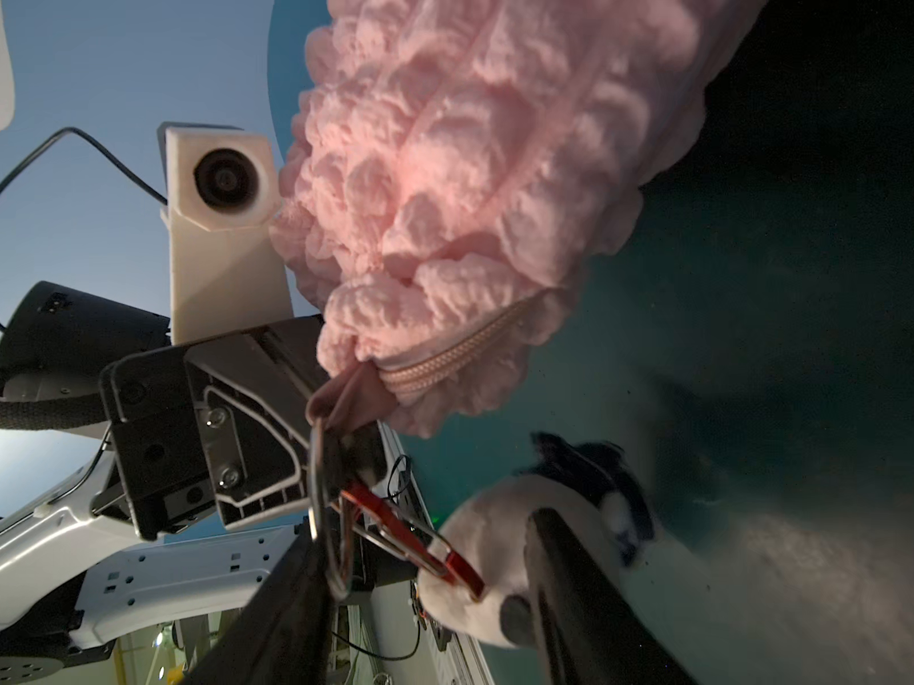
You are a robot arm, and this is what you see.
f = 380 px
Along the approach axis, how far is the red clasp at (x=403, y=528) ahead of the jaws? 1.3 cm
